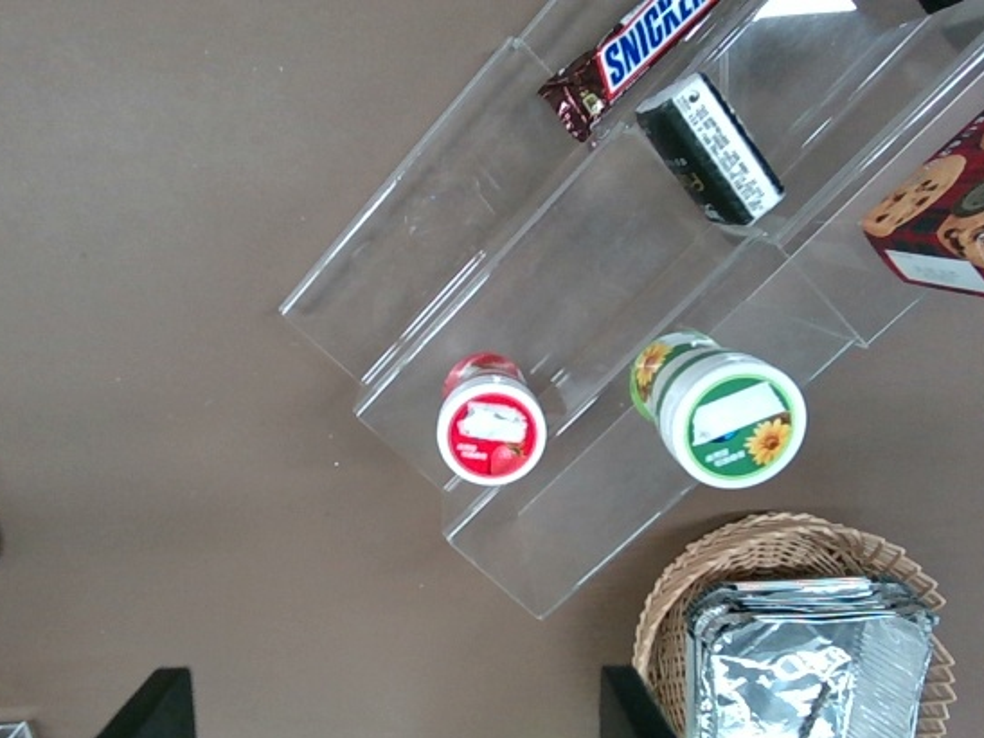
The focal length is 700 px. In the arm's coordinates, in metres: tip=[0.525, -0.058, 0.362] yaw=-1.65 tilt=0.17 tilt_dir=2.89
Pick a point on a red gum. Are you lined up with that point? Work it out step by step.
Red gum: at (490, 427)
Going straight down, the gripper lands at: (436, 422)
Error right in the picture ≈ 0.026 m
Error up in the picture ≈ -0.003 m
Picture right, in the arm's axes = (cos(yaw), sin(yaw)) = (cos(-1.65), sin(-1.65)) = (-0.079, -0.997)
Picture up, in the arm's axes = (-sin(yaw), cos(yaw)) = (0.997, -0.079)
Move = error right · picture right + error up · picture up = 0.026 · (-0.079, -0.997) + (-0.003) · (0.997, -0.079) = (-0.005, -0.026) m
Target = tip + move = (0.525, -0.058) + (-0.005, -0.026) = (0.520, -0.084) m
Distance to move = √((-0.005)² + (-0.026)²) = 0.026 m
Lined up (within 0.02 m)? 0.026 ≥ 0.02, so no
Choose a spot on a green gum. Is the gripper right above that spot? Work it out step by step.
Green gum: at (729, 416)
Going straight down, the gripper lands at: (436, 422)
Error right in the picture ≈ 0.120 m
Error up in the picture ≈ 0.019 m
Picture right, in the arm's axes = (cos(yaw), sin(yaw)) = (cos(-1.65), sin(-1.65)) = (-0.079, -0.997)
Picture up, in the arm's axes = (-sin(yaw), cos(yaw)) = (0.997, -0.079)
Move = error right · picture right + error up · picture up = 0.120 · (-0.079, -0.997) + 0.019 · (0.997, -0.079) = (0.009, -0.121) m
Target = tip + move = (0.525, -0.058) + (0.009, -0.121) = (0.534, -0.179) m
Distance to move = √(0.009² + (-0.121)²) = 0.121 m
Lined up (within 0.02 m)? 0.121 ≥ 0.02, so no
